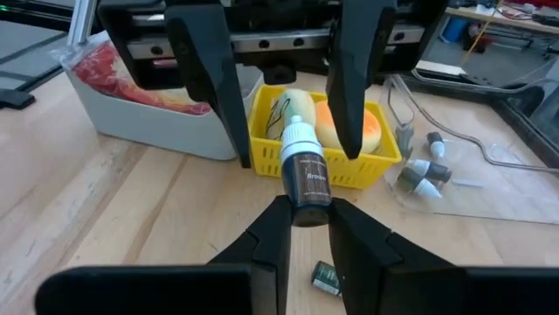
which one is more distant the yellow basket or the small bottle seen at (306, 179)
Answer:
The yellow basket
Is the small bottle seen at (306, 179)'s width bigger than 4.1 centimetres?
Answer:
Nope
